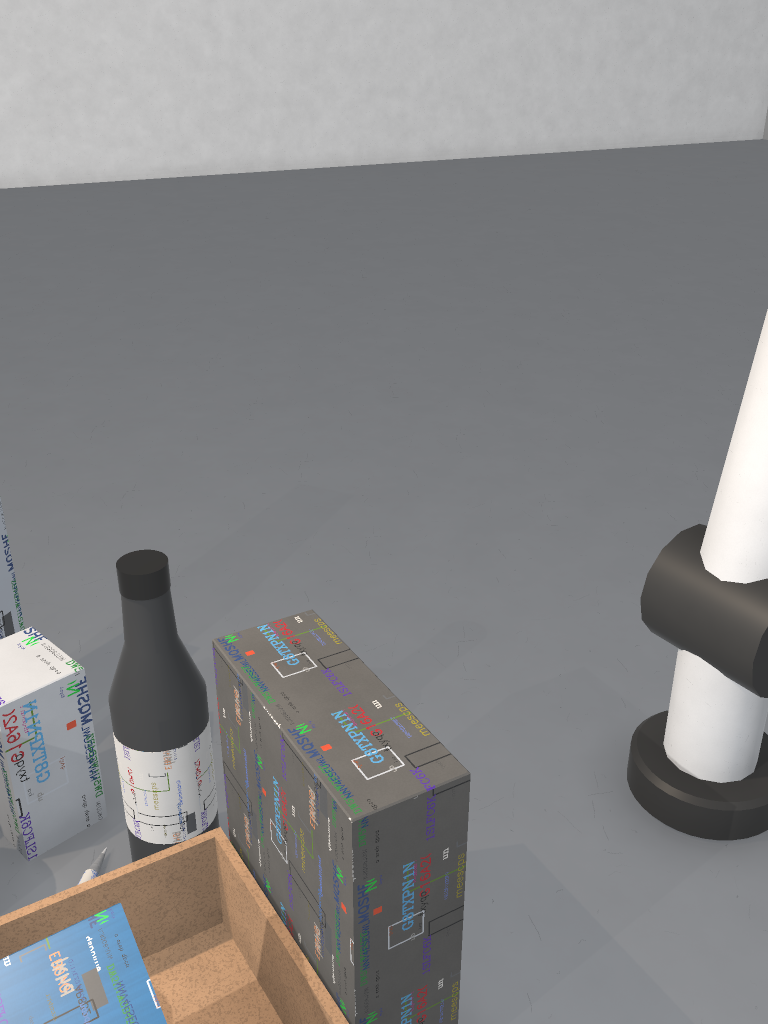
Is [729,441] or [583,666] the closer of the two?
[583,666]

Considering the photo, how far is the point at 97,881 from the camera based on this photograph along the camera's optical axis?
592 mm

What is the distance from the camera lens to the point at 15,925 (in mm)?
570

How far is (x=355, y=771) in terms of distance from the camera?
47.7 centimetres

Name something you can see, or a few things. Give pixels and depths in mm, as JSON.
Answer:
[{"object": "bottle", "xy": [159, 716], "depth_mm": 621}]

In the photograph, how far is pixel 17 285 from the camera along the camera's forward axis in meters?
2.047

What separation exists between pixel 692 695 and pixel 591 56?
336.2cm

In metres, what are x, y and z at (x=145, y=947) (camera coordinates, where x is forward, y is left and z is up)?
(0.629, 0.145, -0.264)

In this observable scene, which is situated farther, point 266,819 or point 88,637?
point 88,637

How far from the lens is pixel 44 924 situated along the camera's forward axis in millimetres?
581

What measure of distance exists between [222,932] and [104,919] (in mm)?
195

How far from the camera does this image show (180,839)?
666 mm

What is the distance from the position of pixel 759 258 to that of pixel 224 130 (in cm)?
172.1

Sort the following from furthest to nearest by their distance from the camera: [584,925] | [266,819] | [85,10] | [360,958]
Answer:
1. [85,10]
2. [584,925]
3. [266,819]
4. [360,958]

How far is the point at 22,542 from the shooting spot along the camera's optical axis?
1.107 meters

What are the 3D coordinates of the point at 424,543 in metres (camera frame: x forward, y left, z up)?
(1.106, -0.043, -0.034)

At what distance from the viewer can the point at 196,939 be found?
644mm

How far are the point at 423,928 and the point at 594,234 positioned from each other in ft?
7.216
